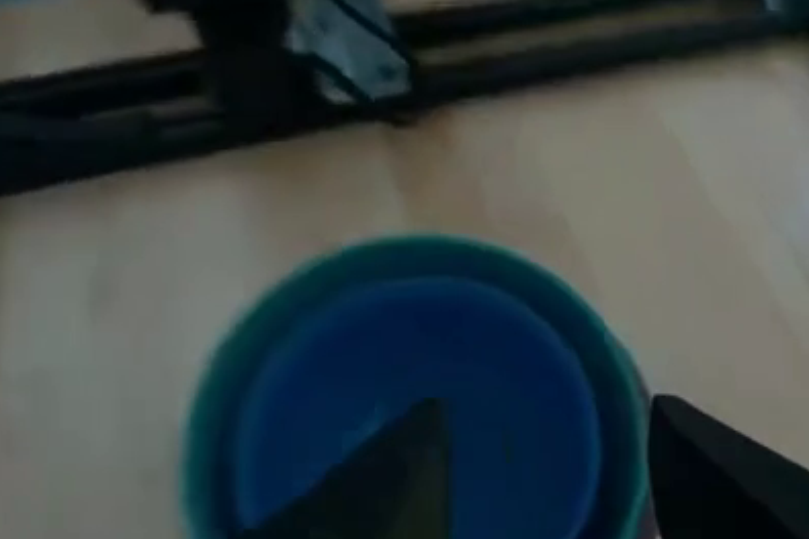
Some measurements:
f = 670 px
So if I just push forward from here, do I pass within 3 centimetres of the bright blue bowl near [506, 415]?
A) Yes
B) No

B) No

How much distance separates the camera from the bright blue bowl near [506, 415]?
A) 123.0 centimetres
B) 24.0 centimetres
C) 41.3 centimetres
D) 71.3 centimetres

B) 24.0 centimetres

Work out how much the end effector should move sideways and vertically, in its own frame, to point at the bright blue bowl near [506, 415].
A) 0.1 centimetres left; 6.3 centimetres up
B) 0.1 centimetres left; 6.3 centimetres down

B) 0.1 centimetres left; 6.3 centimetres down

